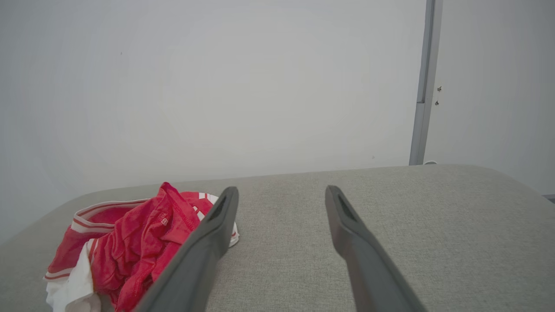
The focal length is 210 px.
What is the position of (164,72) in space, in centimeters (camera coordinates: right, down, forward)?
(-31.1, -22.9, 59.3)

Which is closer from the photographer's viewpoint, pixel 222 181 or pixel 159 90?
pixel 222 181

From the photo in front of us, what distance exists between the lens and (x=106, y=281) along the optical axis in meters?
0.230

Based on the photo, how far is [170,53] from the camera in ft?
1.879

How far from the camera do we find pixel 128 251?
0.819ft

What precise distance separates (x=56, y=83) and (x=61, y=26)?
170 mm

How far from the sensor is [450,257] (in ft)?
0.798

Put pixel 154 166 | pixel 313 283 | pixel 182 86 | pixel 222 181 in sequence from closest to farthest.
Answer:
1. pixel 313 283
2. pixel 222 181
3. pixel 182 86
4. pixel 154 166

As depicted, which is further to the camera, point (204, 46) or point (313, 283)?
point (204, 46)

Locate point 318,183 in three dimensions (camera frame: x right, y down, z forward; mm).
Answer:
(85, 56, 438)

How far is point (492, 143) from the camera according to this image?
0.641 meters

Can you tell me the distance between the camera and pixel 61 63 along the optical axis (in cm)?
60.0

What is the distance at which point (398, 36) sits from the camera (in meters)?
0.517

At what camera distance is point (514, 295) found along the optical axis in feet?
0.634

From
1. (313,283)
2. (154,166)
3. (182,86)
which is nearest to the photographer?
(313,283)

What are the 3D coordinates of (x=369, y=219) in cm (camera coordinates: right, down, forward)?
(13.6, 9.4, 31.7)

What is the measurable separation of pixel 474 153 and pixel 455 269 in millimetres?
618

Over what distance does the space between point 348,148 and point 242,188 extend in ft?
1.139

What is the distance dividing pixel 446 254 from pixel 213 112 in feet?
1.942

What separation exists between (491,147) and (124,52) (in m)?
1.114

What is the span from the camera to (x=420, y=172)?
0.433 meters

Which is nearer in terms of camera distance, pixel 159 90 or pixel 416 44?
pixel 416 44

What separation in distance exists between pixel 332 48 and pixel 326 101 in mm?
131
